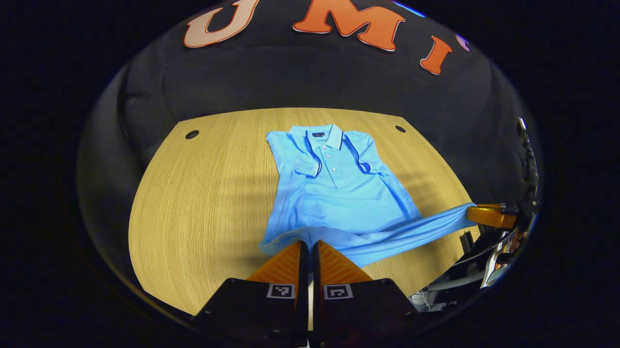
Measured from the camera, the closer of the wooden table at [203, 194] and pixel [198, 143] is the wooden table at [203, 194].
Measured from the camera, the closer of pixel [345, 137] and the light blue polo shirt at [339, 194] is the light blue polo shirt at [339, 194].
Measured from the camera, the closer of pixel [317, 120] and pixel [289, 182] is pixel [289, 182].
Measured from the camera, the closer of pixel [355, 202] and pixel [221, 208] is pixel [221, 208].
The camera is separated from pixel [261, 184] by 0.32 m.
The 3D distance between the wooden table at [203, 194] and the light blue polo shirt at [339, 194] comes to 0.30 m.
